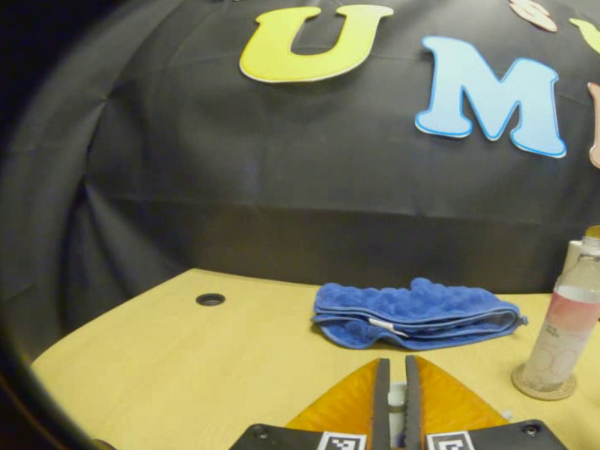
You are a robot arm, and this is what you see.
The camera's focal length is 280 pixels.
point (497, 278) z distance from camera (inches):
19
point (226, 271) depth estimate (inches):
25
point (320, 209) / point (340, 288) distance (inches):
7
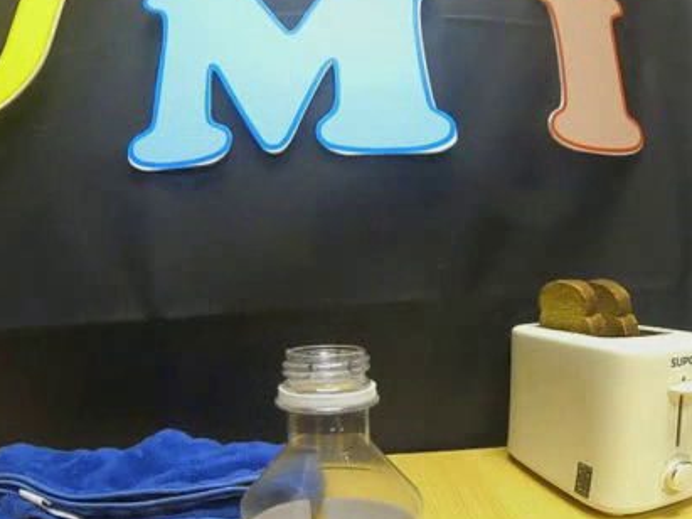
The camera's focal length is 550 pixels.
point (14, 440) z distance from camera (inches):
21
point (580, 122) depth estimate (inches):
23
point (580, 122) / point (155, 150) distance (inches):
19
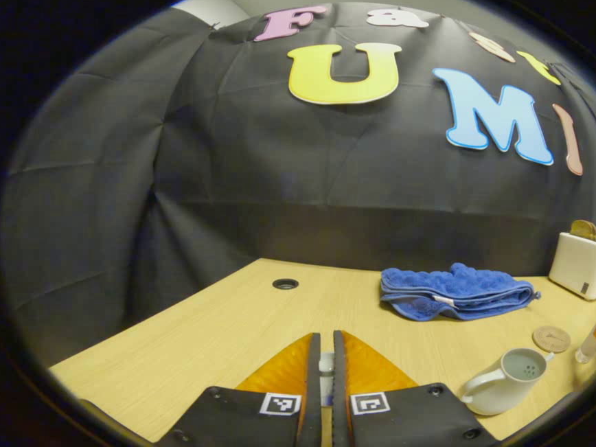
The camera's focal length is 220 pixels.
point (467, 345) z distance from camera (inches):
8
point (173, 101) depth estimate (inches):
23
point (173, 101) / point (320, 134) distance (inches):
22
